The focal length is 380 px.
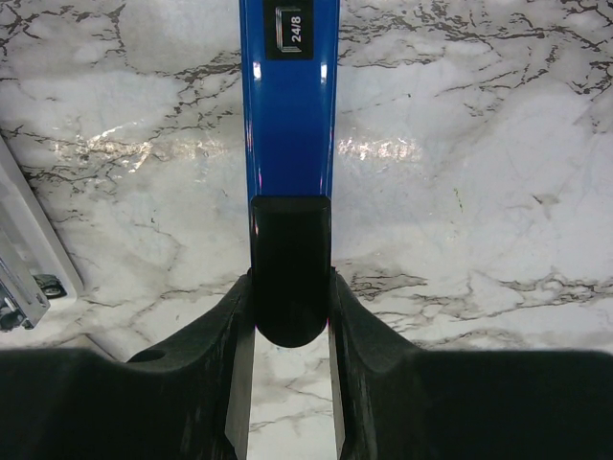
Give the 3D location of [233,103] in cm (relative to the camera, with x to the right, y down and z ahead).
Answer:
(-2.9, -4.9, 14.3)

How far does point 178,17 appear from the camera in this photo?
0.127m

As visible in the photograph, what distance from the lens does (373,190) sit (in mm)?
165

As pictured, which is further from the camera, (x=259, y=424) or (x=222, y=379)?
(x=259, y=424)

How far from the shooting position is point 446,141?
0.508ft

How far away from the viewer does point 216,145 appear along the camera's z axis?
152 millimetres

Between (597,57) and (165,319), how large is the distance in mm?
225

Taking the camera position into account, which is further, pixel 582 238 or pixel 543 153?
pixel 582 238

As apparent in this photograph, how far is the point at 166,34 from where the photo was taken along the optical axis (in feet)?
0.425

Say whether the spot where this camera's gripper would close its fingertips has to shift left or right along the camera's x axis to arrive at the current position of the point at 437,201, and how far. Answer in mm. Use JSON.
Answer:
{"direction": "right", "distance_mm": 64}

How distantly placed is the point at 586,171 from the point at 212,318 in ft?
0.557

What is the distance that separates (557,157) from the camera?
161mm

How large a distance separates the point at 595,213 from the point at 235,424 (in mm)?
186

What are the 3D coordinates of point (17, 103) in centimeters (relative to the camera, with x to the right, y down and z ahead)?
(-10.9, -4.8, 14.0)

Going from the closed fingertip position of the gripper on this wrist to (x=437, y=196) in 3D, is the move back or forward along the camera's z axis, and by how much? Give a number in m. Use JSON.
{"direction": "forward", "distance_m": 0.019}

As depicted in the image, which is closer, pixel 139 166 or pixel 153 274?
pixel 139 166

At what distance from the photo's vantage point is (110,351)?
8.37 inches

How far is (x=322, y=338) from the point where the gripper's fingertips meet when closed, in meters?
0.079

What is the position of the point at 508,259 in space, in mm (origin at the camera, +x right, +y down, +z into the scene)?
(101, 14, 189)

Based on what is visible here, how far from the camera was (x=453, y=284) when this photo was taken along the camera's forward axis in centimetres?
19.6

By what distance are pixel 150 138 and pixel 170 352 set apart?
0.102 m

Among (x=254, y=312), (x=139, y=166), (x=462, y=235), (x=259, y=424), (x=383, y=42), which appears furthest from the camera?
(x=259, y=424)

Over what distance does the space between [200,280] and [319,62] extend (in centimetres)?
11.9

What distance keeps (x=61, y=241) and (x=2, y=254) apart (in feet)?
0.090

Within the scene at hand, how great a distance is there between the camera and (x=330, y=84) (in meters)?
0.122

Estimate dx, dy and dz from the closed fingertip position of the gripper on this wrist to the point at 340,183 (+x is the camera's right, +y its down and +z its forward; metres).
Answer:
(0.020, -0.041, 0.014)

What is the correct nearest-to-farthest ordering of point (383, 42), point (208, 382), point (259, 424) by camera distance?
1. point (208, 382)
2. point (383, 42)
3. point (259, 424)
